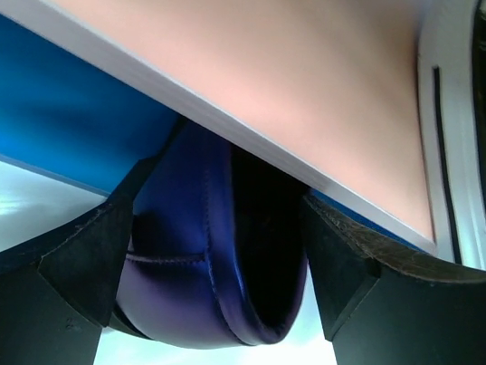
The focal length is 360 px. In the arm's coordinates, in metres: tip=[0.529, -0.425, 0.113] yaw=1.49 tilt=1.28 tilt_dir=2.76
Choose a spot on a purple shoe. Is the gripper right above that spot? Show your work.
Purple shoe: at (183, 259)
Where the gripper would land: (215, 203)
Gap right in the picture: about -0.019 m
Gap up in the picture: about -0.023 m
Picture right, in the arm's axes = (cos(yaw), sin(yaw)) = (cos(1.49), sin(1.49)) = (0.081, 0.997)
Picture up, in the arm's axes = (-sin(yaw), cos(yaw)) = (-0.997, 0.081)
Move = gap right * picture right + gap up * picture up = -0.019 * (0.081, 0.997) + (-0.023) * (-0.997, 0.081) = (0.021, -0.021) m
Goal = tip + move = (0.529, -0.425) + (0.021, -0.021) = (0.550, -0.446) m
Length of the move = sqrt(0.021^2 + (-0.021)^2) = 0.030 m
Lined up (within 0.02 m)? 0.030 >= 0.02, so no
